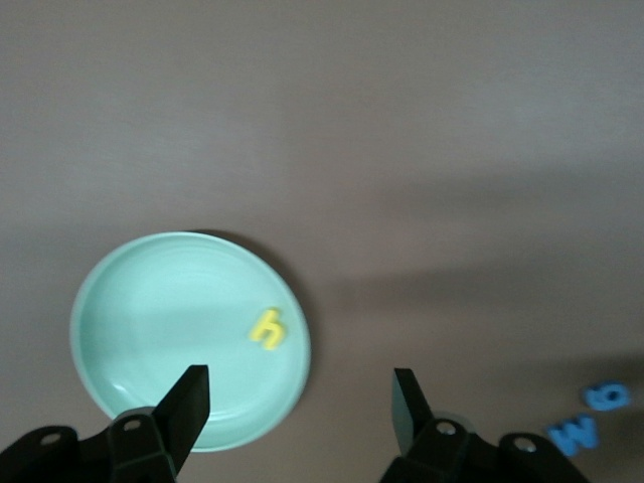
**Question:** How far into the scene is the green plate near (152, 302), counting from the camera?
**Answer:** 34.4 centimetres

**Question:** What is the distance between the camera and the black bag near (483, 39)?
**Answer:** This image doesn't seem to have a black bag in it.

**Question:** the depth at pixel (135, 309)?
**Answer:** 34.5 centimetres

